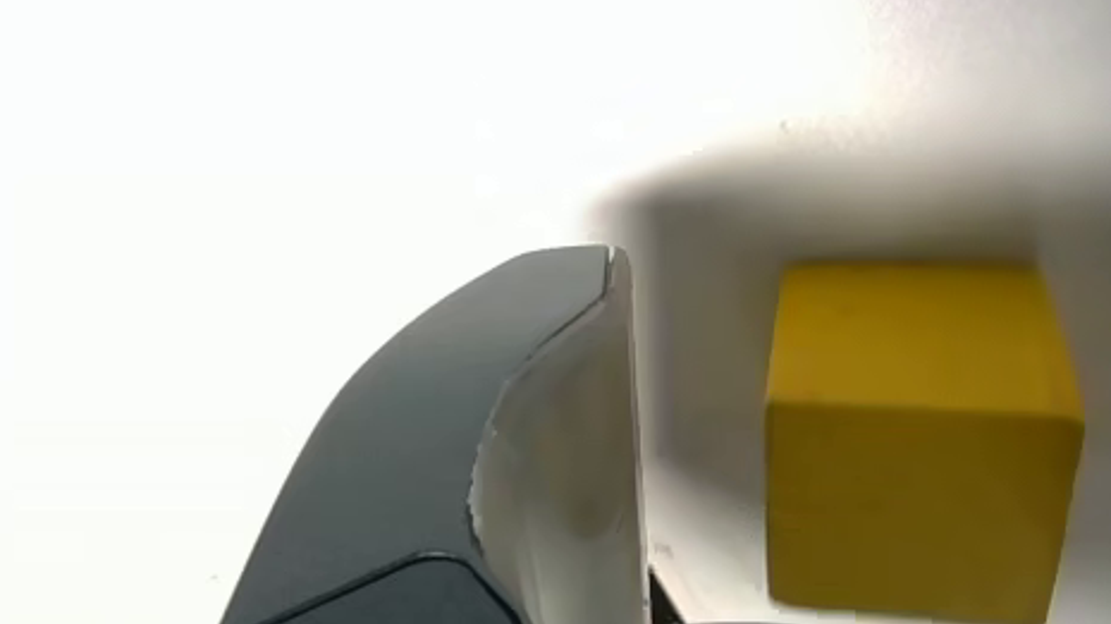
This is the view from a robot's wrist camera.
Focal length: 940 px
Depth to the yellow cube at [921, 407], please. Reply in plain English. Looking through the camera, the yellow cube at [921, 407] is about 11.7 centimeters away.
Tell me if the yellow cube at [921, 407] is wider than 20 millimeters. Yes.
